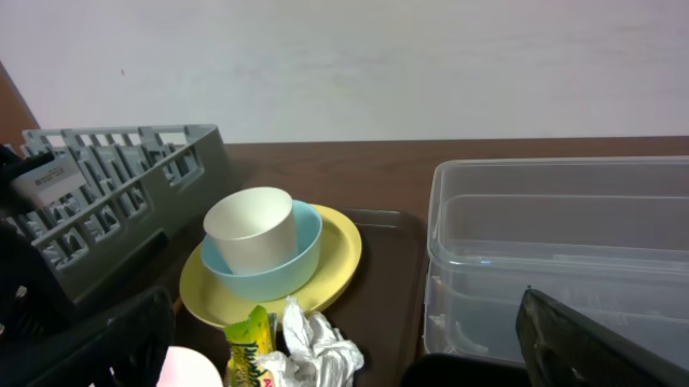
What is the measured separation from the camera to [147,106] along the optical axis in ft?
2.362

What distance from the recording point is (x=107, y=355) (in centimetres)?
7.0

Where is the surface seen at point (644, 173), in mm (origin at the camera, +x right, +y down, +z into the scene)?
(231, -16, 270)

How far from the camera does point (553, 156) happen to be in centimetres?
48.6

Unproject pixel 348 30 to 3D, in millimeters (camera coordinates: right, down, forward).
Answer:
(7, -251, 536)

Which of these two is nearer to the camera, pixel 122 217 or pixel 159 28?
pixel 122 217

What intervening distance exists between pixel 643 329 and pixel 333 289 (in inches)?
8.60

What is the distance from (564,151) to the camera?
497 millimetres

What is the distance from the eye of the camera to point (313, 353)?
25.0cm

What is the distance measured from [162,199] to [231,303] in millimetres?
164

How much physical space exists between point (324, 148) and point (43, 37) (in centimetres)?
62.8

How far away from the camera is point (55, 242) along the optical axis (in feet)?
1.003

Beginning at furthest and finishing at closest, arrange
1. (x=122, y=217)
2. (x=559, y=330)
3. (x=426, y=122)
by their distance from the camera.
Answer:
1. (x=426, y=122)
2. (x=122, y=217)
3. (x=559, y=330)

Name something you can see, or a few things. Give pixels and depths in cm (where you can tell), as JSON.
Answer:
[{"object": "plain pale wall", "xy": [376, 64], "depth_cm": 55.1}, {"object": "small white cup", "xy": [250, 231]}, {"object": "light blue bowl", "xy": [304, 258], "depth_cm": 30.9}]

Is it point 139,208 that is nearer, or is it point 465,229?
point 465,229

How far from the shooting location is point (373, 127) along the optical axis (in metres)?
0.610

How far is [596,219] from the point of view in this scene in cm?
30.1

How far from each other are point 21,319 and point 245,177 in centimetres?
38.2
